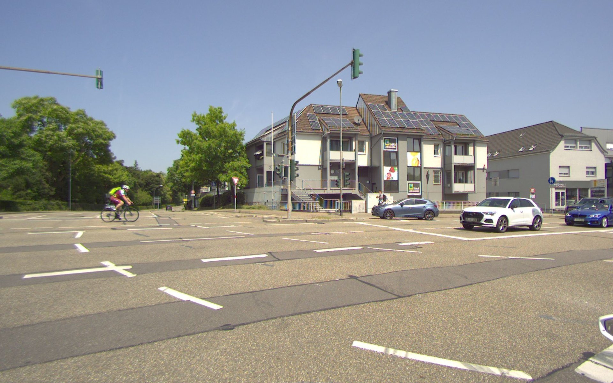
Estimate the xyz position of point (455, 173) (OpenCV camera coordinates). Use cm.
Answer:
(1765, -238, 3778)

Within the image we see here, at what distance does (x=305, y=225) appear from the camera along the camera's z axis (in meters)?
14.3

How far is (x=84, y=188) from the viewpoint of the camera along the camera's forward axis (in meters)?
57.7

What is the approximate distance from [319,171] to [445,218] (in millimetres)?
15410

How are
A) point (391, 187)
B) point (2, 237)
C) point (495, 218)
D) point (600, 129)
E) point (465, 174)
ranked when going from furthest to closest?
point (600, 129), point (465, 174), point (391, 187), point (495, 218), point (2, 237)

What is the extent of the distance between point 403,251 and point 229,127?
30.2 meters

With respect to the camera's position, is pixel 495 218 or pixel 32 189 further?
pixel 32 189

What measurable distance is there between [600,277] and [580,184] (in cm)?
4876

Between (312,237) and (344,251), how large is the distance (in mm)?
2230

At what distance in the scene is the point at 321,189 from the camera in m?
31.7

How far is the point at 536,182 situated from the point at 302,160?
1303 inches

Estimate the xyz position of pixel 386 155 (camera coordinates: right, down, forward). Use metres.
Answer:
(8.66, -4.12, 35.24)

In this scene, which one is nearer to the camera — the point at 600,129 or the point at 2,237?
the point at 2,237

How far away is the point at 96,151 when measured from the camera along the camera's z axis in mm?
55126

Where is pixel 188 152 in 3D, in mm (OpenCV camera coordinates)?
(-14355, -4756, 37464)

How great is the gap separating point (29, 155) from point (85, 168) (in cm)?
3131

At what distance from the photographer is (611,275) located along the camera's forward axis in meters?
6.09

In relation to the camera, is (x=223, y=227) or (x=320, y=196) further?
(x=320, y=196)

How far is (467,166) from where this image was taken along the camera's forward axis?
37.4m

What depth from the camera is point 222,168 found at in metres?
36.0

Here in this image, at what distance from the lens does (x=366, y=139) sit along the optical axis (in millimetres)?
34488

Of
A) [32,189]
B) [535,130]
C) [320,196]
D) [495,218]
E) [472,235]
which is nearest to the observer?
[472,235]

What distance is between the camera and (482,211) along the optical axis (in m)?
14.1
